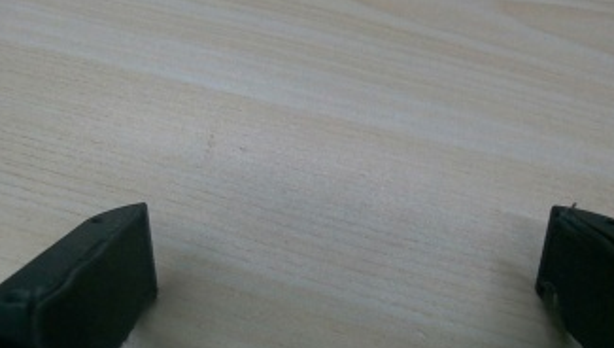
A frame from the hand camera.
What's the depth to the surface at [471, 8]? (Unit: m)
0.153
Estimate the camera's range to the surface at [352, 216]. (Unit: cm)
11.2
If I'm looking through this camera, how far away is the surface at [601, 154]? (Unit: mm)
124
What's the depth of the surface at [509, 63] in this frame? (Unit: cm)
14.1
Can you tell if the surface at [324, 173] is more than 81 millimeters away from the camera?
yes
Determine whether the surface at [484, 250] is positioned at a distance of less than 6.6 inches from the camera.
yes
